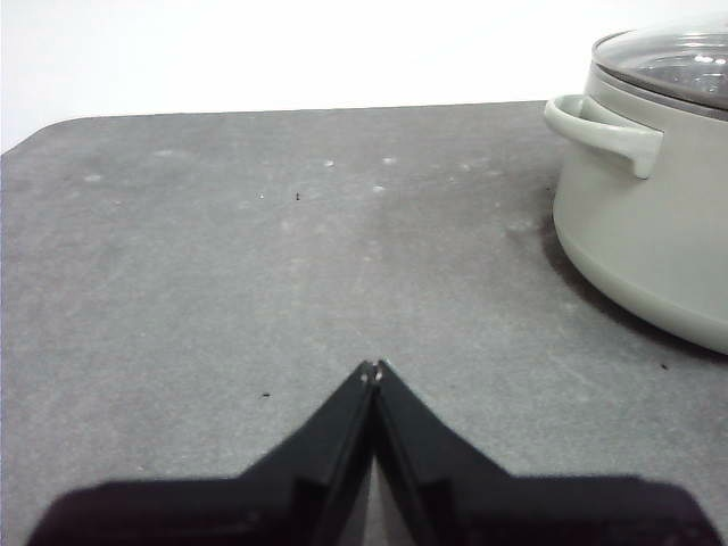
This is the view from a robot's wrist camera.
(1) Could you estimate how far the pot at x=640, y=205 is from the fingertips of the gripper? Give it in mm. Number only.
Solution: 208
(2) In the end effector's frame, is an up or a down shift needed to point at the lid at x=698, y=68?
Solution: up
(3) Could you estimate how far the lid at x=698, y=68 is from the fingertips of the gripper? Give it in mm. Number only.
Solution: 373
